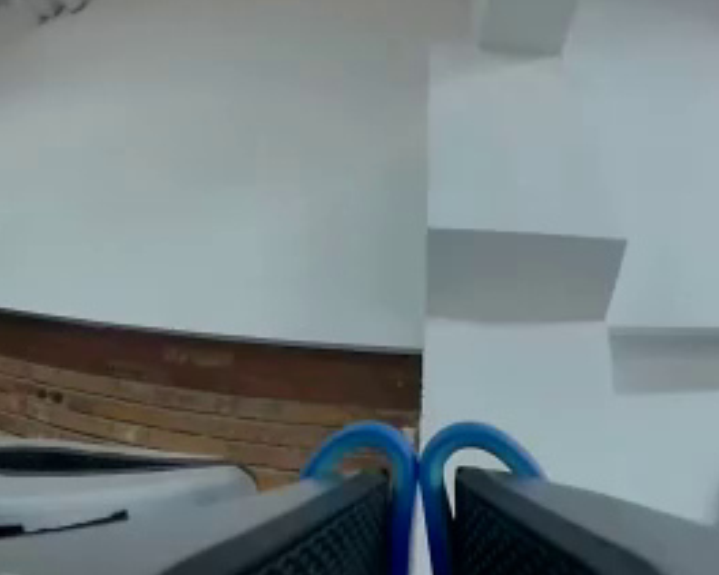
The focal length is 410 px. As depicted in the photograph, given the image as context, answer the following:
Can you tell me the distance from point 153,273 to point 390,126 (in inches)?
28.70

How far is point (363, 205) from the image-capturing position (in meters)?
1.00

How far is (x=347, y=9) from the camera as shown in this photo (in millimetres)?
1241

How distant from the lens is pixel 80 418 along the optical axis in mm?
1087

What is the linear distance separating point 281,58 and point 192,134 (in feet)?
1.21

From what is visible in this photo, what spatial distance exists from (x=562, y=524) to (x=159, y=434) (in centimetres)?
118.8

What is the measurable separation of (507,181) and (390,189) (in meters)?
0.34

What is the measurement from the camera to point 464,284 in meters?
0.79

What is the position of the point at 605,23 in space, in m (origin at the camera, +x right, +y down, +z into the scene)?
(0.816, -0.913, 1.080)

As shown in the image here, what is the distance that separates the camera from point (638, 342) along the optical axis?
0.90 metres

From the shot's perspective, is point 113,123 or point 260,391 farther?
point 113,123

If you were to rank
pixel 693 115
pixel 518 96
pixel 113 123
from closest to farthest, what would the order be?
pixel 518 96 → pixel 693 115 → pixel 113 123

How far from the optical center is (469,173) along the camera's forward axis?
75.9 centimetres

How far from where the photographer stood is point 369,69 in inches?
44.77

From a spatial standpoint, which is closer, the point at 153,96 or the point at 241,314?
the point at 241,314

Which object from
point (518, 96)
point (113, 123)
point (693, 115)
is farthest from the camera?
point (113, 123)

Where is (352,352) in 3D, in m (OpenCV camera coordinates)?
(-0.019, 0.165, 1.028)

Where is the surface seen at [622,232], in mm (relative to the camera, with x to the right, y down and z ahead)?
(502, -104, 679)

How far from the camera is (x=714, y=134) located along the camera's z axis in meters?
0.90

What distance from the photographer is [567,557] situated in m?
0.06

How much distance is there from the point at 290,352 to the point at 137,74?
1095 millimetres

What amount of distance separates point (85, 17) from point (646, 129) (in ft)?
7.27

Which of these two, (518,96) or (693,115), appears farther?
(693,115)
